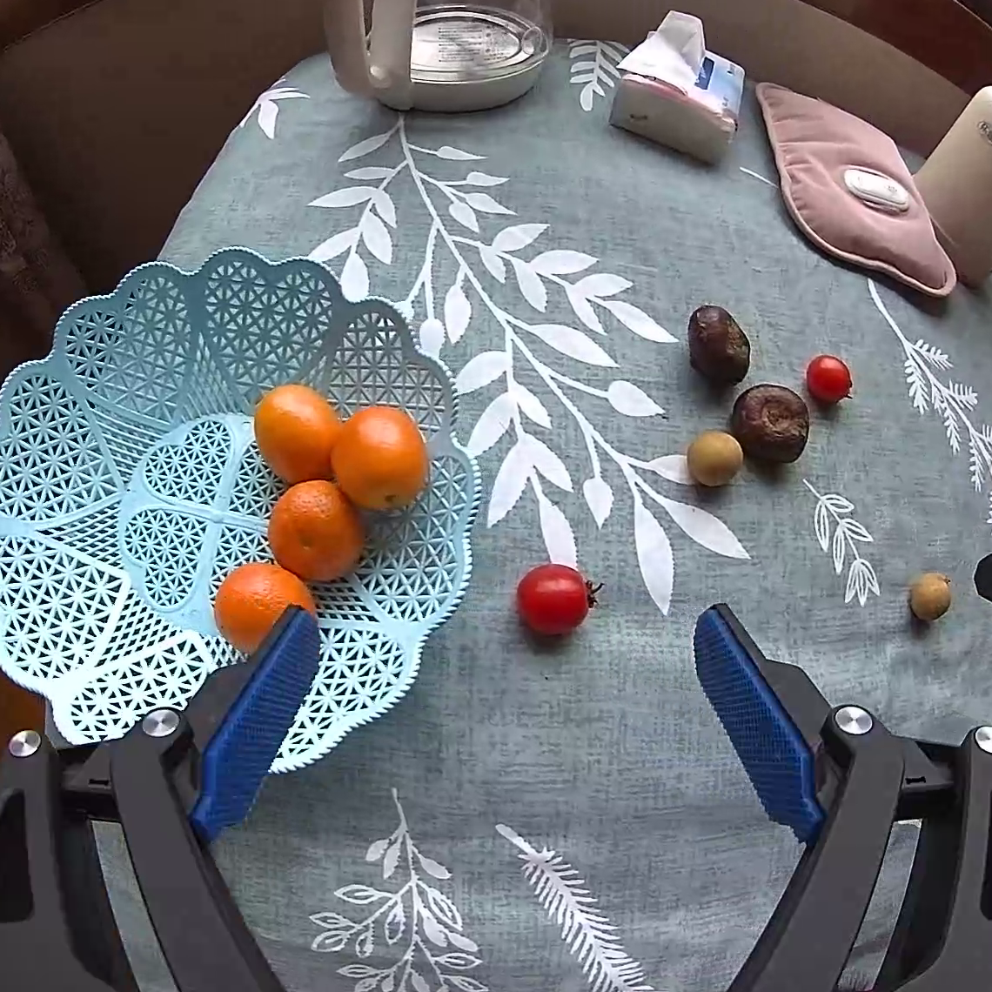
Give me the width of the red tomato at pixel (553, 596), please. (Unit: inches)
Roughly 1.2 inches.
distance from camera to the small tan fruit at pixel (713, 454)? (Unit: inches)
Roughly 9.2 inches.
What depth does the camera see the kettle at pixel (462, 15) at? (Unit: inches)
Roughly 13.8 inches.
